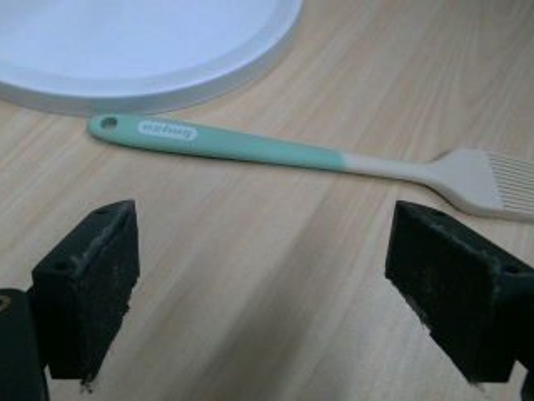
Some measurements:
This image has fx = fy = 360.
Q1. need width of the teal handle seen at (137, 131)
No need to be exact.
A1. 1 centimeter

Q2. What size is the teal handle seen at (137, 131) along its longest edge?
A. 11 centimeters
B. 5 centimeters
C. 22 centimeters
A2. A

Q3. Distance of the mint-handled utensil seen at (488, 182) from the lens?
A. 16 centimeters
B. 27 centimeters
A3. A

